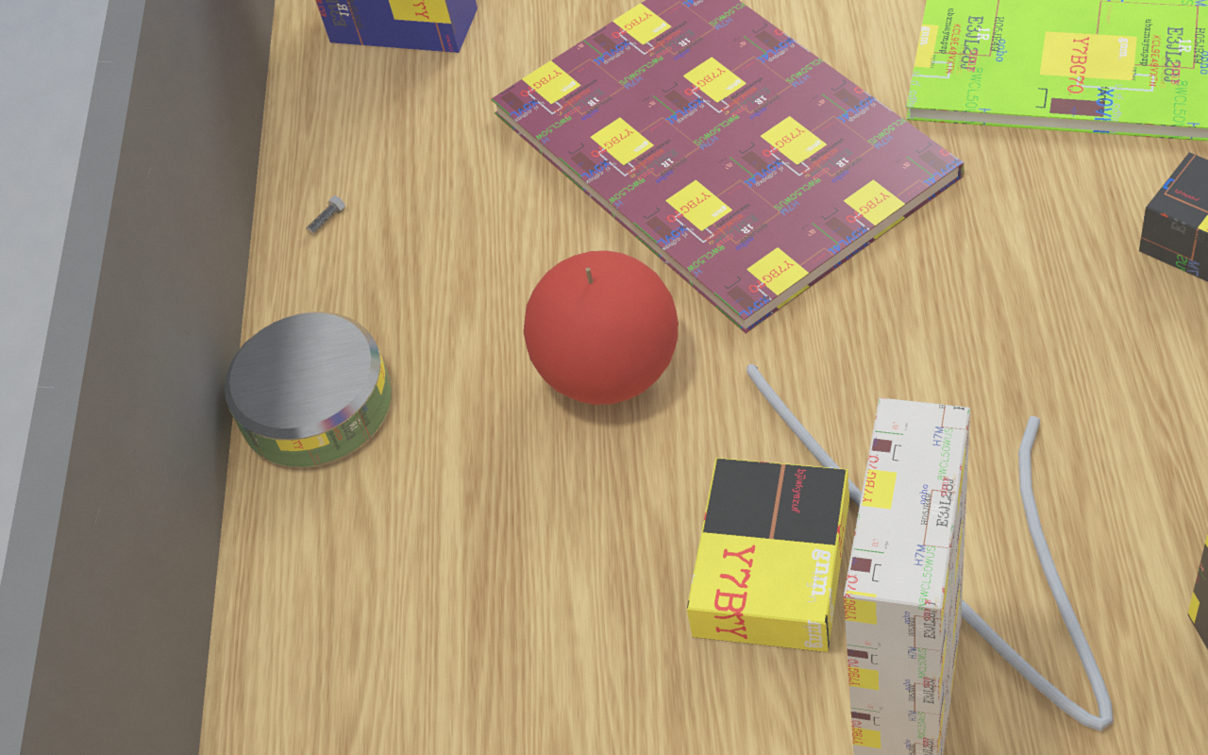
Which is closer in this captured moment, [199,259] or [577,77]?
[199,259]

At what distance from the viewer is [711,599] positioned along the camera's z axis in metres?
0.842

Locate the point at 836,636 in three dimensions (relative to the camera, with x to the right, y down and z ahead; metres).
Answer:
(0.111, 0.123, 0.854)

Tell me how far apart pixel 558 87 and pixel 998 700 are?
467 millimetres

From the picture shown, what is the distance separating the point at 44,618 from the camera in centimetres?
70.2

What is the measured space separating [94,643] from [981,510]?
42.4cm

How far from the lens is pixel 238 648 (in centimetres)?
89.6

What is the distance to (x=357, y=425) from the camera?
3.092 ft

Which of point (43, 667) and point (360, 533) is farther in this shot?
point (360, 533)

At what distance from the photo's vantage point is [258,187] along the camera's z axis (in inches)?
42.87

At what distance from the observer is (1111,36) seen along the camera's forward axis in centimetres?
105.1

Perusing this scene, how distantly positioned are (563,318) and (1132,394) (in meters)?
0.292

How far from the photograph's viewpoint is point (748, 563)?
851 mm

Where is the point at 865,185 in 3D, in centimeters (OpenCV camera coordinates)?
(14.7, -10.8, 100.5)

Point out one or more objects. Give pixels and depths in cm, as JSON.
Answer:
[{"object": "book", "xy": [727, 149], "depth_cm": 103.6}, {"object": "box", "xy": [907, 578], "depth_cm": 66.7}]

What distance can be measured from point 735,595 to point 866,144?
1.019 ft

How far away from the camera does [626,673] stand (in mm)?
858

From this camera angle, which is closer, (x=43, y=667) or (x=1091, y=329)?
(x=43, y=667)
